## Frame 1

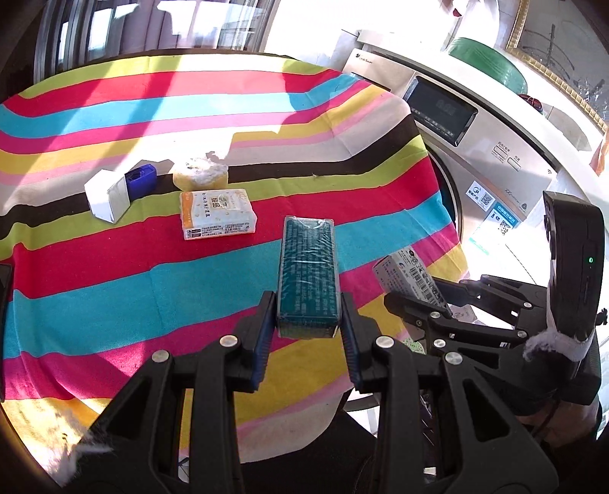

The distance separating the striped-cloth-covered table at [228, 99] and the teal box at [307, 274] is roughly 45.0cm.
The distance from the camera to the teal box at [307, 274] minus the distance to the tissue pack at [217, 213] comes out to -8.9cm.
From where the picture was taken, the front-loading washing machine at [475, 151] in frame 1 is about 34.5cm away.
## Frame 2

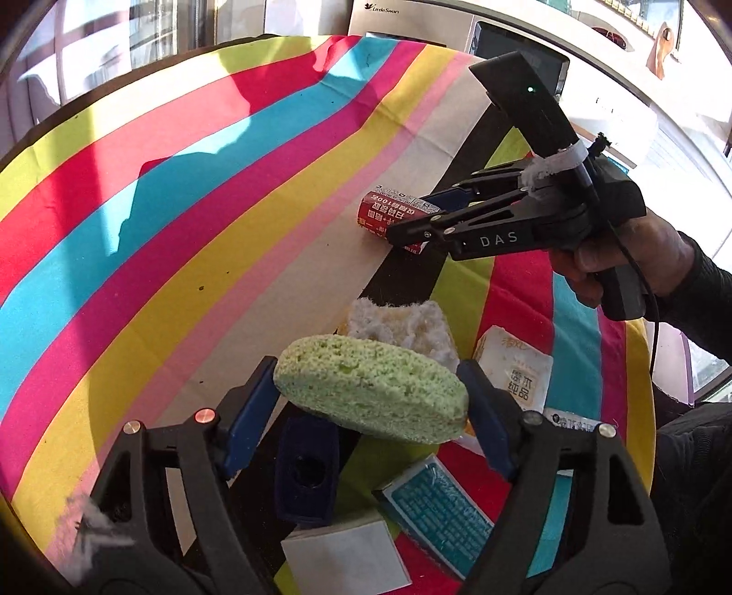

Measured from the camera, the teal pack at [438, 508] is 9.7cm away.
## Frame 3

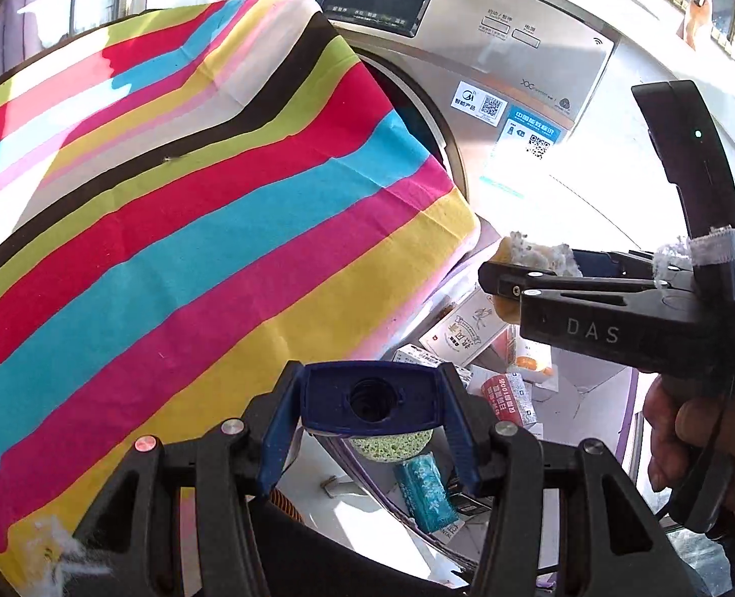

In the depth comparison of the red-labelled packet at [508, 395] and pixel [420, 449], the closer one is pixel [420, 449].
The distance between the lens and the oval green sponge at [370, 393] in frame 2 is 8.0cm.
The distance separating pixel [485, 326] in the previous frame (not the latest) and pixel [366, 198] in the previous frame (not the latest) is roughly 13.5cm.
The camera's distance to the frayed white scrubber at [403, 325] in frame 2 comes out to 14.8cm.
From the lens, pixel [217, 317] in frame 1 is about 17.1cm away.
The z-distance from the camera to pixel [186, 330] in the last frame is 16.4cm.
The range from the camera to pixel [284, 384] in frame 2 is 9.3cm.
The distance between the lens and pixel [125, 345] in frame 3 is 14.6cm.
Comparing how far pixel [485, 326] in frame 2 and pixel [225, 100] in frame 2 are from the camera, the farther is pixel [225, 100] in frame 2.
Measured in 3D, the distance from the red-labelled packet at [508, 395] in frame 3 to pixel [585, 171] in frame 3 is 32.9cm.
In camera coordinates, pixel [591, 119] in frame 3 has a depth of 28.8cm.
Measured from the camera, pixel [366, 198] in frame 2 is 21.7cm away.
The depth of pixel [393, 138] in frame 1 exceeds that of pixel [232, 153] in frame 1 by 5.3cm.
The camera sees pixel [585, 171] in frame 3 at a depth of 33.8cm.
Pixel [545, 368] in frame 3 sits 31.2cm from the camera.
